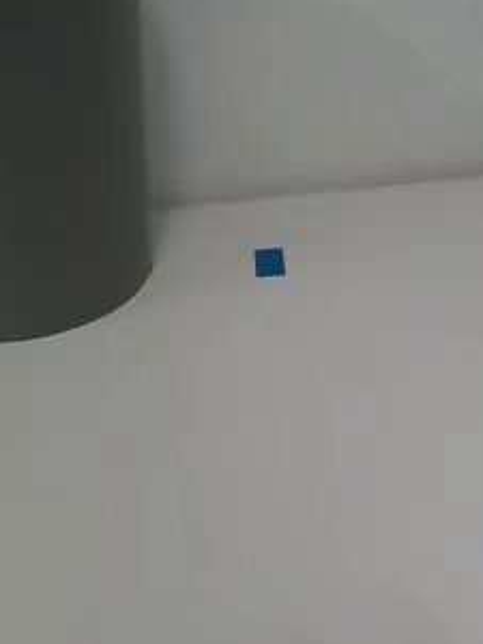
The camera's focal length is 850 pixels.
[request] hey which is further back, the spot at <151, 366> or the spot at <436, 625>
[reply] The spot at <151, 366>
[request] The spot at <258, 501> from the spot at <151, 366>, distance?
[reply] 0.13 m
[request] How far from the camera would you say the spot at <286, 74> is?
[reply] 0.60 m
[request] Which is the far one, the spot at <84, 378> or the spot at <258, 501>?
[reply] The spot at <84, 378>
